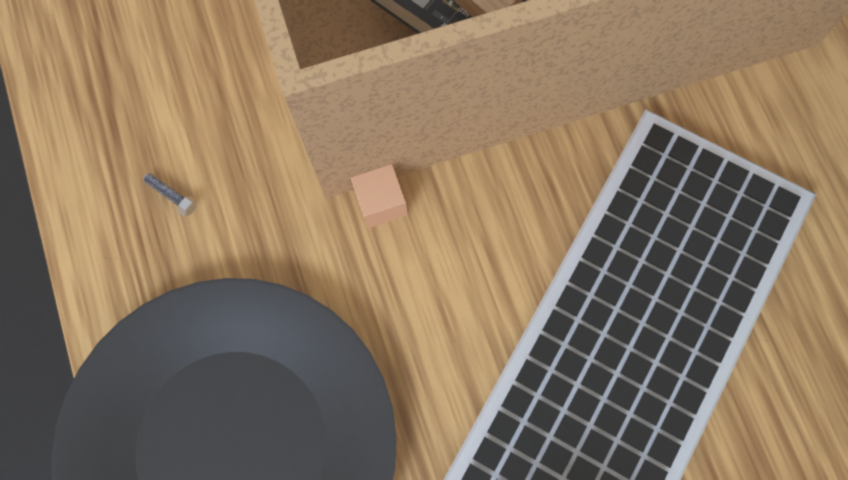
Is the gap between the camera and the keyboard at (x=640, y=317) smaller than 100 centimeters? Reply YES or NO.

YES.

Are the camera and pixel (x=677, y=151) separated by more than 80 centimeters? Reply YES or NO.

NO.

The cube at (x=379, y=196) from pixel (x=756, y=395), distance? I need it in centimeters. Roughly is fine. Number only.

28

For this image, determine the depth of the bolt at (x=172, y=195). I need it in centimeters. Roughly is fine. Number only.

60

